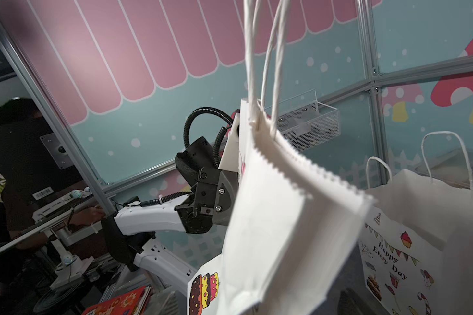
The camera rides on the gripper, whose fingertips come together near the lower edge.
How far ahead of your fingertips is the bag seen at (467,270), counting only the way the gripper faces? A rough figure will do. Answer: 8 inches
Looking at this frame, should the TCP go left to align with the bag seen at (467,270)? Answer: No
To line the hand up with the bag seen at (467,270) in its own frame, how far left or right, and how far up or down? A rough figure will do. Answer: 13 inches to the right; 7 inches down
